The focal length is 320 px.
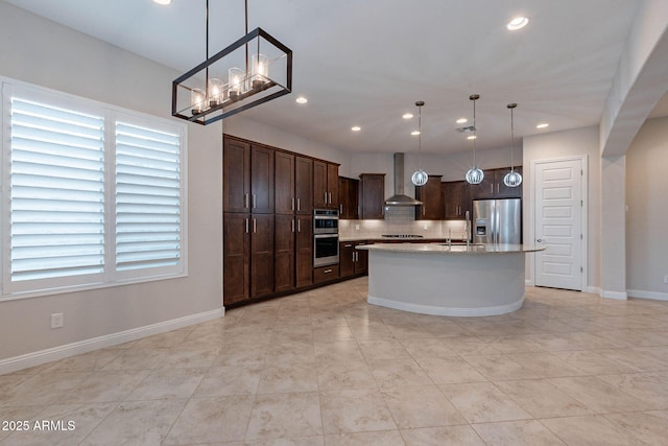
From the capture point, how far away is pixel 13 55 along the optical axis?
2.59 meters

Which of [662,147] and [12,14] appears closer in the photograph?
[12,14]

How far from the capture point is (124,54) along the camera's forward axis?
3225 mm

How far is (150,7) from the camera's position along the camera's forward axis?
8.49 ft

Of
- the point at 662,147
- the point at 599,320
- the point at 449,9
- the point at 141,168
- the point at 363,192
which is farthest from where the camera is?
the point at 363,192

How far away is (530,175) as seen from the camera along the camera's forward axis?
6.00 metres

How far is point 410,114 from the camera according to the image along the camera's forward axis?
4.99m

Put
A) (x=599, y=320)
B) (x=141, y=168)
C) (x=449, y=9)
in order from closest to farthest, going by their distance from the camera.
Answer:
1. (x=449, y=9)
2. (x=141, y=168)
3. (x=599, y=320)

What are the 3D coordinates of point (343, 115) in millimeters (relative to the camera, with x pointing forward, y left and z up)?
(5062, -157, 1707)

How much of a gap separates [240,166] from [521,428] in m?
4.17

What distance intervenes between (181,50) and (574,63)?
409cm

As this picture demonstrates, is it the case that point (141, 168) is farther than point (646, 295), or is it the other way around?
point (646, 295)

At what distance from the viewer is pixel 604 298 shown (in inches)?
202

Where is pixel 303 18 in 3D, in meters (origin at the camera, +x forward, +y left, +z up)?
(2.68, 0.26, 1.72)

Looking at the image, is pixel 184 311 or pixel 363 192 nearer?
pixel 184 311

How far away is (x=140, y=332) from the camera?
3344 mm

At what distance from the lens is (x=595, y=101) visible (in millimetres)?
4391

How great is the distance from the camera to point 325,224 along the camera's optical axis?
609 cm

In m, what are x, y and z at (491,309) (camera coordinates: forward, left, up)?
(4.21, -2.07, -1.14)

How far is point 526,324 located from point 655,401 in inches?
65.1

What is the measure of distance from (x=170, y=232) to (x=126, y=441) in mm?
2231

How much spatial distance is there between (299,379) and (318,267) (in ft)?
11.6

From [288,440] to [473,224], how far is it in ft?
21.0
